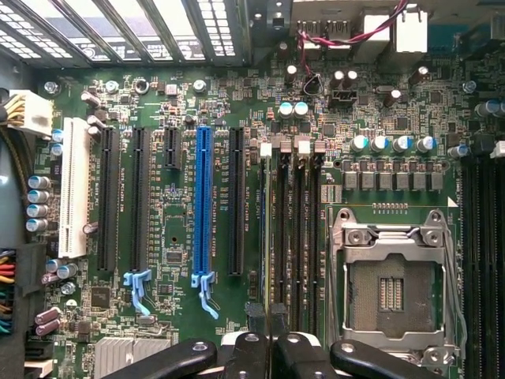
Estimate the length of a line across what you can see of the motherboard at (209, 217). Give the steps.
Real size ≈ 27.1 cm
Endpoints: (34, 217), (461, 217)
Size in pixels = 461 - 34 = 427 px
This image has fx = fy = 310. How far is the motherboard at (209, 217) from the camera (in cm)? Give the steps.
Depth = focal length · real size / size in pixels = 310 · 27.1 / 427 = 19.7 cm
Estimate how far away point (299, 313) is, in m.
0.19
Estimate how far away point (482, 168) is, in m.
0.19
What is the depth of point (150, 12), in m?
0.15
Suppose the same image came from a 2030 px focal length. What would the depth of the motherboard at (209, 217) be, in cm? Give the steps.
Depth = focal length · real size / size in pixels = 2030 · 27.1 / 427 = 128.8 cm
